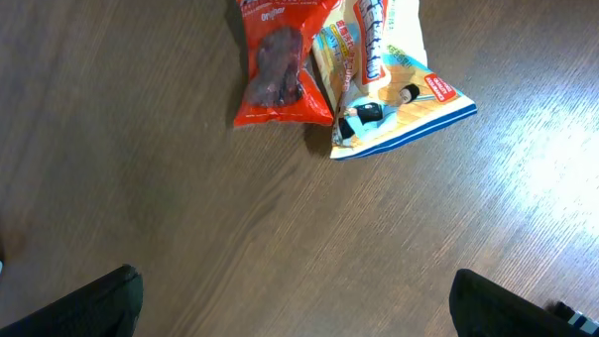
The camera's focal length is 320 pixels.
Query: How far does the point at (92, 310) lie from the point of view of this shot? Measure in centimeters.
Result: roughly 7.2 centimeters
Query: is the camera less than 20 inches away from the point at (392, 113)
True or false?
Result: true
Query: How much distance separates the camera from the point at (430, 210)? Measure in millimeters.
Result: roughly 353 millimeters
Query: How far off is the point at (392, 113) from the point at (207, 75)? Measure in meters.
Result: roughly 0.210 meters
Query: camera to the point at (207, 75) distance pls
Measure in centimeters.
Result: roughly 36.5 centimeters
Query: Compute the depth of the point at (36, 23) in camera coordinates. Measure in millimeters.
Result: roughly 383 millimeters
